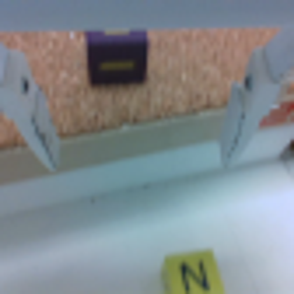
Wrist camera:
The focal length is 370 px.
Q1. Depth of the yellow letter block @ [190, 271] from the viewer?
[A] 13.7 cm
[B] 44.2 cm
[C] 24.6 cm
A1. [C] 24.6 cm

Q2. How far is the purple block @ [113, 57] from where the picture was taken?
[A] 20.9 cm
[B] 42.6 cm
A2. [A] 20.9 cm

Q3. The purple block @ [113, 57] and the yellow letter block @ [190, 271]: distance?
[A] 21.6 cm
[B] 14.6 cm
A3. [B] 14.6 cm

